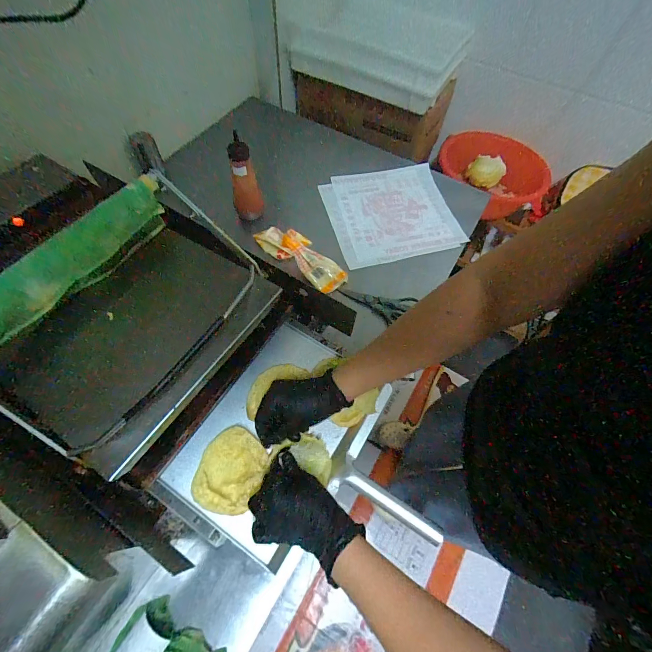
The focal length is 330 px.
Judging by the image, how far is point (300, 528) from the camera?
37.1 cm

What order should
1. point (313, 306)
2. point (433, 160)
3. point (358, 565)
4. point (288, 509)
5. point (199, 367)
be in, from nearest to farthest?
1. point (358, 565)
2. point (288, 509)
3. point (199, 367)
4. point (313, 306)
5. point (433, 160)

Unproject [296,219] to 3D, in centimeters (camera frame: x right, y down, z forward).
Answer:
(-7.7, -28.0, 85.7)

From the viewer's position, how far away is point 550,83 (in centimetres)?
92.0

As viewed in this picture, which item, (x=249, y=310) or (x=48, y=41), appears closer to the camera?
(x=249, y=310)

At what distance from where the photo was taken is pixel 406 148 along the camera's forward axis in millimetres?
1065

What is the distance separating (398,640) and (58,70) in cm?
110.1

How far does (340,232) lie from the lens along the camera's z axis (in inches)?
30.74

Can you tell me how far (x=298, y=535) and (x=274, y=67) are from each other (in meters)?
1.13

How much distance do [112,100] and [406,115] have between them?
2.414ft

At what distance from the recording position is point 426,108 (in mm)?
895

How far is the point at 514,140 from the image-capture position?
3.763 feet

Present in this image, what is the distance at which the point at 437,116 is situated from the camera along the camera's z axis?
978 millimetres

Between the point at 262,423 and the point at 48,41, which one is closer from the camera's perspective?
the point at 262,423

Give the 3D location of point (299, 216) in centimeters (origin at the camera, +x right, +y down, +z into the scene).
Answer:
(-7.0, -28.9, 85.8)

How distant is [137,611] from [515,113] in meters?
1.56

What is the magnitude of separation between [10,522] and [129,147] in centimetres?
86.7

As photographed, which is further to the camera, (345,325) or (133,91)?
(133,91)

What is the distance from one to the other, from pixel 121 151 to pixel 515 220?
117.4cm

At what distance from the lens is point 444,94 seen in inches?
36.11

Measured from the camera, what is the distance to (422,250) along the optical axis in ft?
2.48

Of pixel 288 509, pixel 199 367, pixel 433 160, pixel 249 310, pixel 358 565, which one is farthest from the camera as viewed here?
pixel 433 160

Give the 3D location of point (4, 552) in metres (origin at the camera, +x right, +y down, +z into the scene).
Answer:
(-0.248, 0.175, 0.252)
